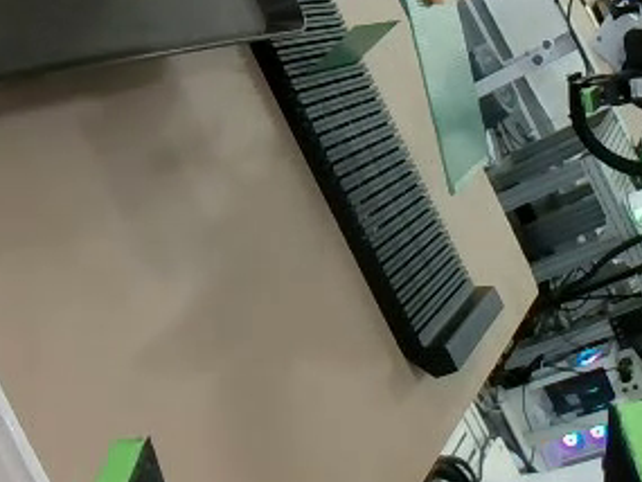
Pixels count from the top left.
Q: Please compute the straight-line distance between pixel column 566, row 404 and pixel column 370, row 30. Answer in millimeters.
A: approx. 2340 millimeters
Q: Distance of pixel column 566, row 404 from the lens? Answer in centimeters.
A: approx. 289.9 centimeters
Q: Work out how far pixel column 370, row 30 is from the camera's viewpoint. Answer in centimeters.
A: approx. 89.1 centimeters
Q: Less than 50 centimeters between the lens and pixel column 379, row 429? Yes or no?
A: no
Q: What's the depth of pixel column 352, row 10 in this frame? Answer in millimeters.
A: approx. 1003 millimeters
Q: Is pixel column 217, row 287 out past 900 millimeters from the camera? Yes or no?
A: no
